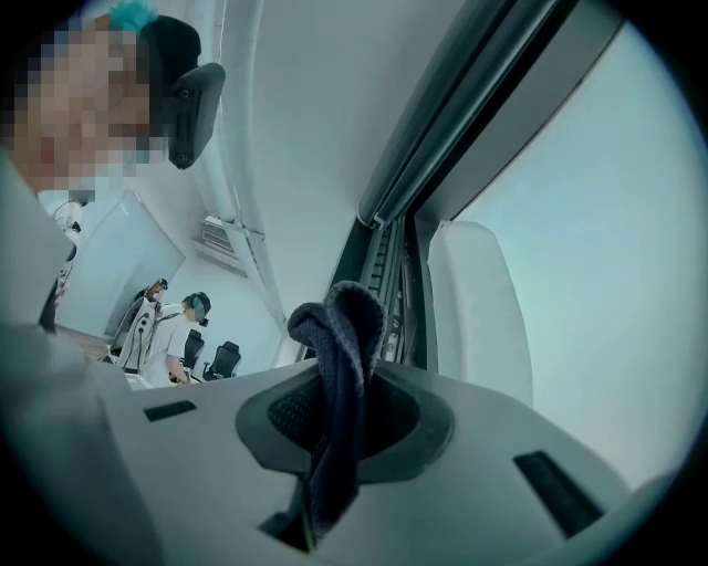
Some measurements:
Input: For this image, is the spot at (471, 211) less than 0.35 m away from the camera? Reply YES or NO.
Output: YES.
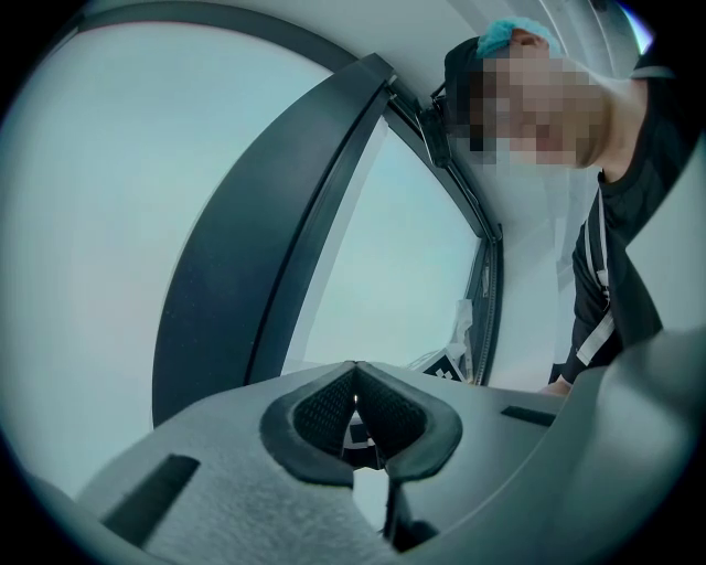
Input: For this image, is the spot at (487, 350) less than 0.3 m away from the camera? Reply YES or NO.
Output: NO.
